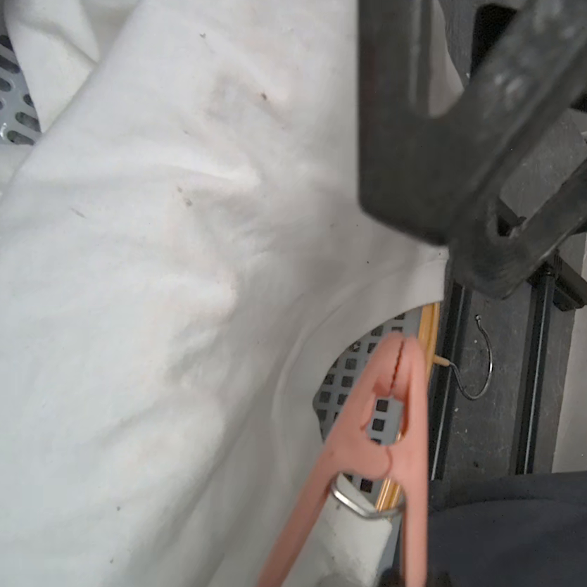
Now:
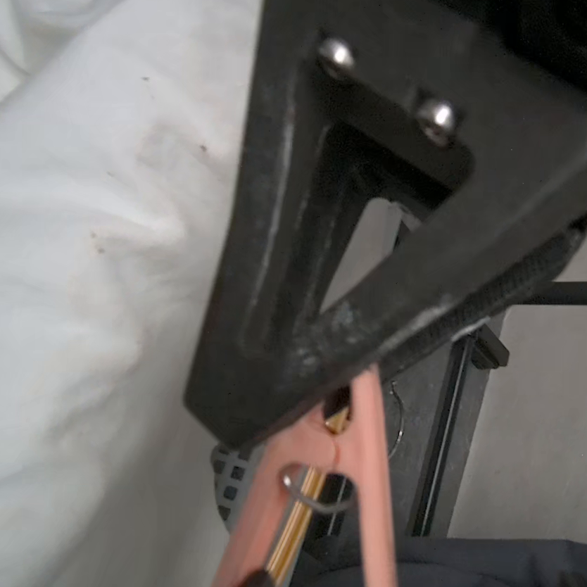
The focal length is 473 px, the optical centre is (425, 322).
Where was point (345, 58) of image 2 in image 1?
out of view
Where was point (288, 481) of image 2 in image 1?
moved
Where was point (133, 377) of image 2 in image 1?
[234, 322]
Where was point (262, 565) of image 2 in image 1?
moved
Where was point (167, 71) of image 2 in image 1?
[220, 25]
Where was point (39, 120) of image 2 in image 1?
[118, 91]
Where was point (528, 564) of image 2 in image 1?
out of view
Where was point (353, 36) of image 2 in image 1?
out of view
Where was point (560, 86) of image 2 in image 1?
out of view
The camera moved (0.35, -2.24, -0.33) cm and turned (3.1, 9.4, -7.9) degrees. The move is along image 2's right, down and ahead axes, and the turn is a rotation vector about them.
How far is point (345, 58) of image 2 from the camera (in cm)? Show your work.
Same point in image 1: out of view, so can't triangulate
Depth by eye ≈ 7.6 cm
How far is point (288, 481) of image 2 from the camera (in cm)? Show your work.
Same point in image 1: it moved, so can't triangulate
Depth by eye ≈ 8.9 cm
